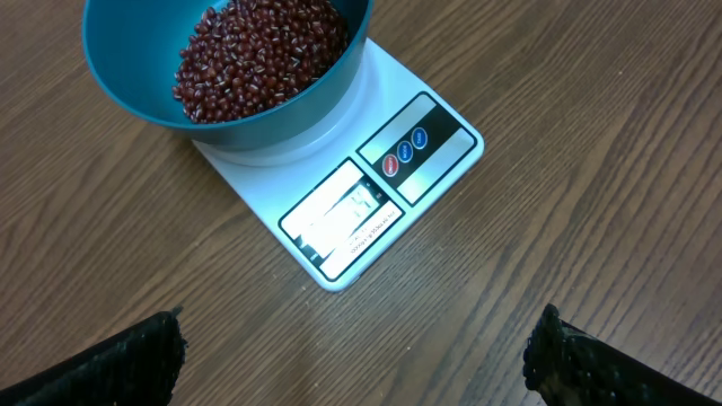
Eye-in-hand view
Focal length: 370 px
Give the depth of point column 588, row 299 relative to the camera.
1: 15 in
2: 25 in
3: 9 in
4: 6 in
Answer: 3: 9 in
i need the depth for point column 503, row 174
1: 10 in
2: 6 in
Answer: 1: 10 in
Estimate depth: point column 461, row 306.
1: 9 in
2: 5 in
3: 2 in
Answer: 1: 9 in
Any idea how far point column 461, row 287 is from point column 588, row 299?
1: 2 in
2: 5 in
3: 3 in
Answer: 3: 3 in
